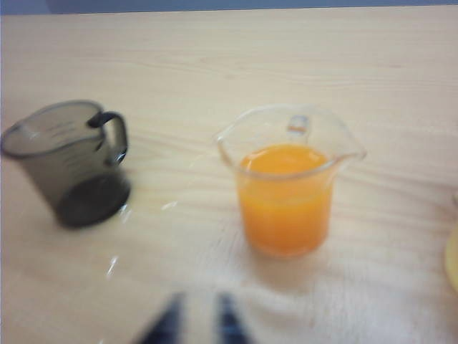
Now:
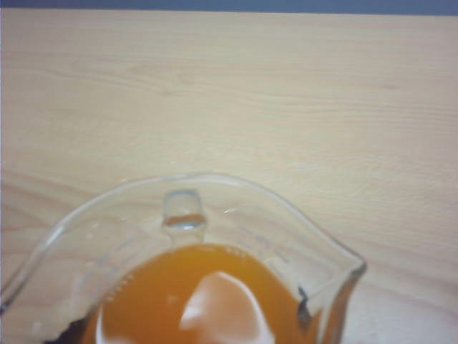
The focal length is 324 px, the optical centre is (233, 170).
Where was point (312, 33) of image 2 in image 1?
[342, 25]
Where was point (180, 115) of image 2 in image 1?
[240, 91]
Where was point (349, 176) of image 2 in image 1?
[358, 127]
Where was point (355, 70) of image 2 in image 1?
[373, 54]
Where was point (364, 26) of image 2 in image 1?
[386, 17]
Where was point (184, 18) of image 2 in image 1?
[235, 16]
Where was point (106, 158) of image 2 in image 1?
[193, 120]
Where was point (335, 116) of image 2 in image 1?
[353, 89]
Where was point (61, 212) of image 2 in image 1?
[173, 149]
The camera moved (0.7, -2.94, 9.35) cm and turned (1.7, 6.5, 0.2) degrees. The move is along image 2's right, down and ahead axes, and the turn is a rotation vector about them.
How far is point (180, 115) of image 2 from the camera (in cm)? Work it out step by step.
Same point in image 1: (240, 91)
Lens distortion: small
Without the rotation = (240, 91) rotated by (-1.7, -6.5, -0.2) degrees = (203, 101)
Parallax in x = 203 - 180 = 23 px
Pixels from centre = 203 - 233 = -30 px
Depth = (focal length * move right - pixels from centre * move ahead) / parallax = (324 * 0.7 - (-30) * 9.35) / 23 = (226.8 - (-280.5)) / 23 = 507.3 / 23 = 22.1 cm
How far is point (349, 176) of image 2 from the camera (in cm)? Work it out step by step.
Same point in image 1: (358, 127)
Lens distortion: small
Without the rotation = (358, 127) rotated by (-1.7, -6.5, -0.2) degrees = (317, 138)
Parallax in y = 138 - 176 = -38 px
Pixels from centre = 138 - 170 = -32 px
Depth = (focal length * move down - pixels from centre * move ahead) / parallax = (324 * (-2.94) - (-32) * 9.35) / (-38) = (-952.56 - (-299.2)) / (-38) = -653.36 / (-38) = 17.2 cm
